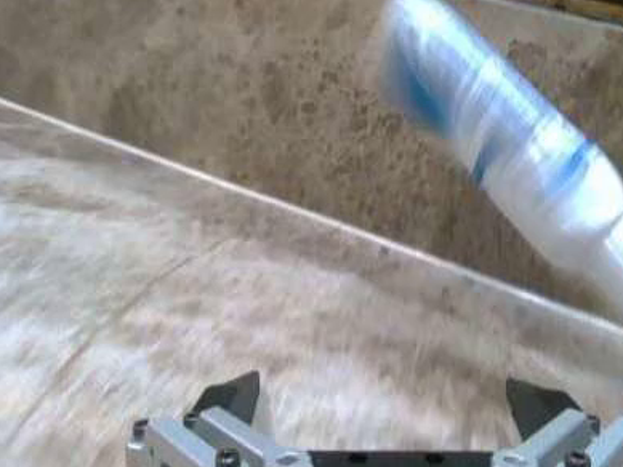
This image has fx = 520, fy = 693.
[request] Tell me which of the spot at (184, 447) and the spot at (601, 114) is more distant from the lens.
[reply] the spot at (601, 114)
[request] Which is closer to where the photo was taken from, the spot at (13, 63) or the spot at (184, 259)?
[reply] the spot at (184, 259)
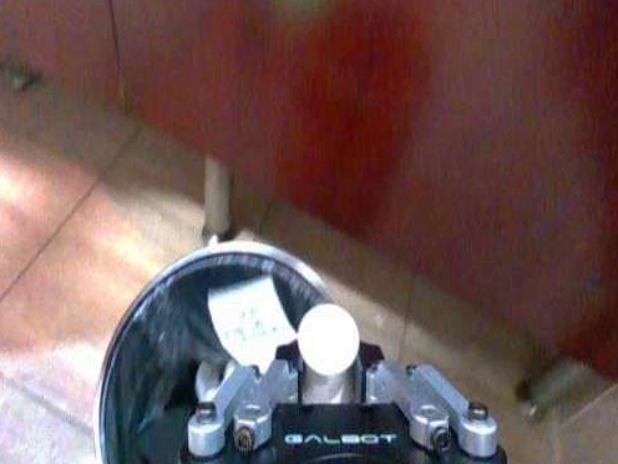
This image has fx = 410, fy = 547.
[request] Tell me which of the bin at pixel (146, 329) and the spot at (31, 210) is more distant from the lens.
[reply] the spot at (31, 210)
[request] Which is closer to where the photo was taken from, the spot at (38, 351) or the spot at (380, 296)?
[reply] the spot at (38, 351)
